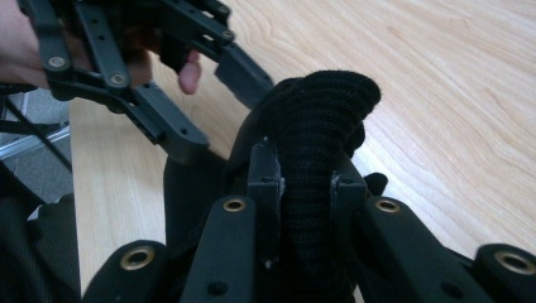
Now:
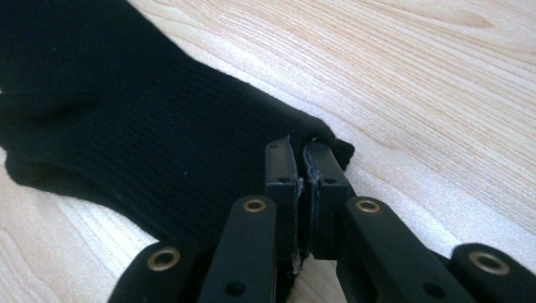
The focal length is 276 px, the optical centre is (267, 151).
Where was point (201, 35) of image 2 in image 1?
[457, 211]
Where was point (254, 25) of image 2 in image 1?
[514, 219]
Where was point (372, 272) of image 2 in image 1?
on the gripper
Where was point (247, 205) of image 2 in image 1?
on the gripper
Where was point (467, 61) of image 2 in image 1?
out of view
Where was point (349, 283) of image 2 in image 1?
on the gripper
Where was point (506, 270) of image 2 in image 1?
on the gripper
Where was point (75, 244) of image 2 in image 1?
out of view
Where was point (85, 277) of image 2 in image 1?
out of view
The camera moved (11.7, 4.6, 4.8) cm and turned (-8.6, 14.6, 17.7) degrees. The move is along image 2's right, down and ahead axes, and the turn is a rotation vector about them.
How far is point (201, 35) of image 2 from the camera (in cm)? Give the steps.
Same point in image 1: (457, 211)
Lens distortion: small
Corrected for the turn = (457, 211) rotated by (8.6, -14.6, -17.7) degrees = (369, 122)
Parallax in x = 369 - 201 = 168 px
Pixels from centre = 369 - 267 = 102 px
Depth = (focal length · move right - pixels from centre · move ahead) / parallax = (276 · 11.7 - 102 · 4.8) / 168 = (3229.2 - 489.6) / 168 = 2739.6 / 168 = 16.3 cm
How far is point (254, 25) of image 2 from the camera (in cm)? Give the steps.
Same point in image 1: (514, 219)
Lens distortion: small
Corrected for the turn = (514, 219) rotated by (8.6, -14.6, -17.7) degrees = (410, 114)
Parallax in x = 410 - 254 = 156 px
Pixels from centre = 410 - 267 = 143 px
Depth = (focal length · move right - pixels from centre · move ahead) / parallax = (276 · 11.7 - 143 · 4.8) / 156 = (3229.2 - 686.4) / 156 = 2542.8 / 156 = 16.3 cm
